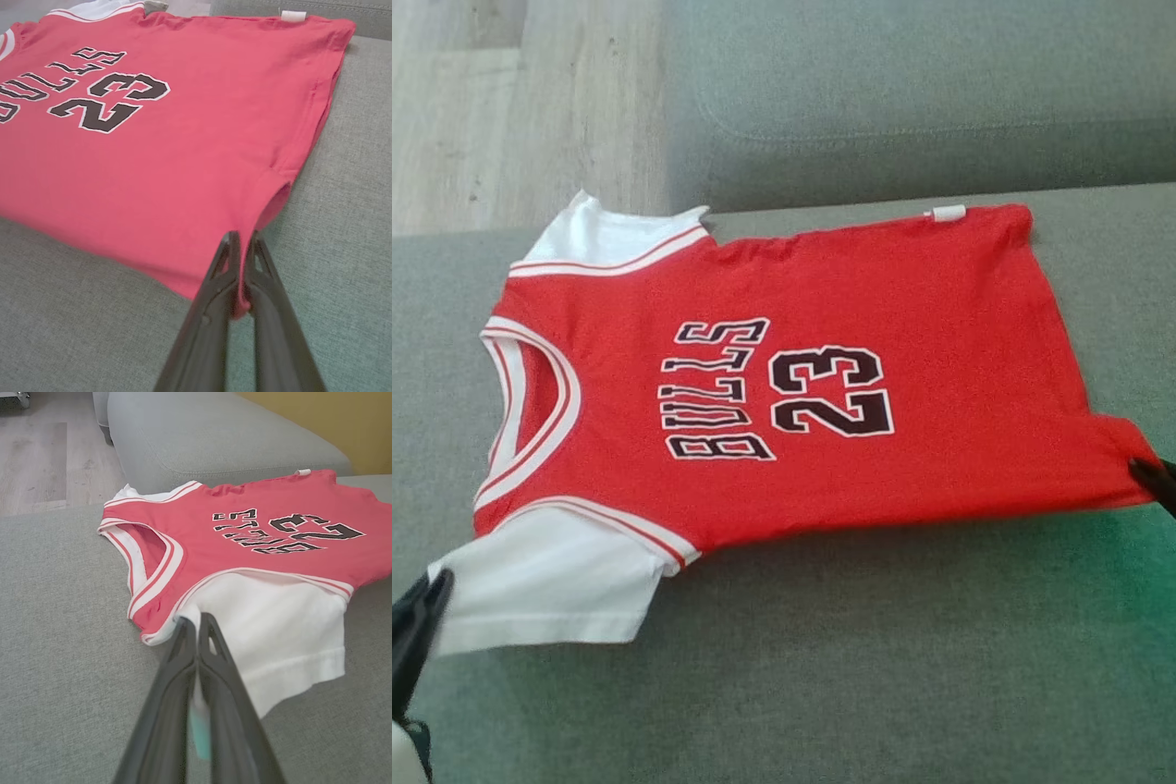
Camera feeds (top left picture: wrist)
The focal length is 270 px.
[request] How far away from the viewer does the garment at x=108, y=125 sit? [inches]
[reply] roughly 9.3 in
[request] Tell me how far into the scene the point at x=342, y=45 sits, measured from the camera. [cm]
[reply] roughly 25.6 cm
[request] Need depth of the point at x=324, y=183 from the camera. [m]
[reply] roughly 0.180 m
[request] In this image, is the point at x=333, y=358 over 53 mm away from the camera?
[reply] yes
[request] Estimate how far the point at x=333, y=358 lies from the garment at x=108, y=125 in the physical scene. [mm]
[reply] roughly 229 mm
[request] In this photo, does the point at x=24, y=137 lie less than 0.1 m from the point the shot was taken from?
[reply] no
